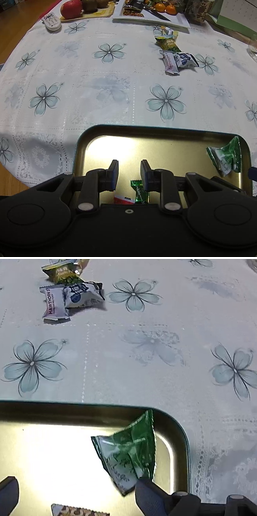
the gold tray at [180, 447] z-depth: 22.7 centimeters
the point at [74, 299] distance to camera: 32.7 centimeters
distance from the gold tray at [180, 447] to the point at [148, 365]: 11.0 centimeters
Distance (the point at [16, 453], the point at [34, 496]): 4.7 centimeters
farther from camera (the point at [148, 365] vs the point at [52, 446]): the point at [148, 365]
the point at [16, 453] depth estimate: 22.9 centimeters
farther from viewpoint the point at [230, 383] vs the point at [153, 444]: the point at [230, 383]
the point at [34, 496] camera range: 21.0 centimeters
